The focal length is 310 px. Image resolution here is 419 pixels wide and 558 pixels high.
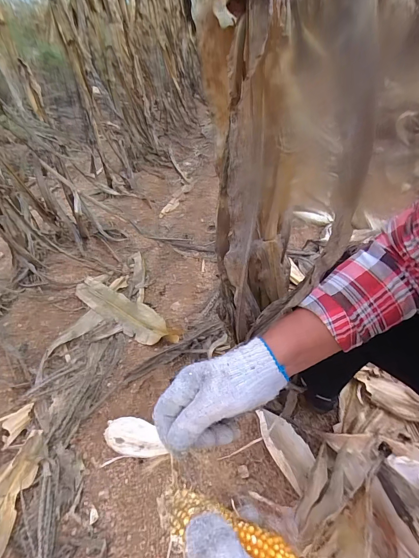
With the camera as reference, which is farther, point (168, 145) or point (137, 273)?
point (168, 145)

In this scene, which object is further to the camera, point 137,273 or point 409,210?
point 137,273

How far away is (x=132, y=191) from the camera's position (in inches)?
63.60

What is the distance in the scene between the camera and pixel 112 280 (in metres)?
1.175

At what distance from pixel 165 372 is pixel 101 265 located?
1.940ft

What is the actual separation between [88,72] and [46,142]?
20.44 inches

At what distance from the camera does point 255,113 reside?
27.5 centimetres

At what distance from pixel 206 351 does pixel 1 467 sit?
539mm

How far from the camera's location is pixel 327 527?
1.617 ft

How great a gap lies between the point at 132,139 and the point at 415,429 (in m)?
1.715

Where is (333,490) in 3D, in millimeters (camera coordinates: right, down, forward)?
(218, 373, 548)

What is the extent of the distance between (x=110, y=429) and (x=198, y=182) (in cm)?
139.4

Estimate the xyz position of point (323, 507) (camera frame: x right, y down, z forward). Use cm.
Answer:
(19.8, 39.9, 54.3)

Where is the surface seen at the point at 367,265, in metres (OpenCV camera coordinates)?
(0.172, -0.015, 0.340)

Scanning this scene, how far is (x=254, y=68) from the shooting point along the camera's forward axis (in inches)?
9.48

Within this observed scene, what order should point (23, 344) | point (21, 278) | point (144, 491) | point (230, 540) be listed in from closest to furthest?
point (230, 540), point (144, 491), point (23, 344), point (21, 278)

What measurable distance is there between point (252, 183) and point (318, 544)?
0.548 metres

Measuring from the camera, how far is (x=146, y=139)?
1895 mm

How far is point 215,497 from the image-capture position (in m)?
0.576

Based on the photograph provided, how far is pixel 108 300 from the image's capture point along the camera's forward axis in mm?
1088

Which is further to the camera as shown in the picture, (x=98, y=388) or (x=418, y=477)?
(x=98, y=388)

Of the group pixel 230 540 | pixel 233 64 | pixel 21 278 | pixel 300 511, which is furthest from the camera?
pixel 21 278

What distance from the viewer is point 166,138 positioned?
2235 millimetres
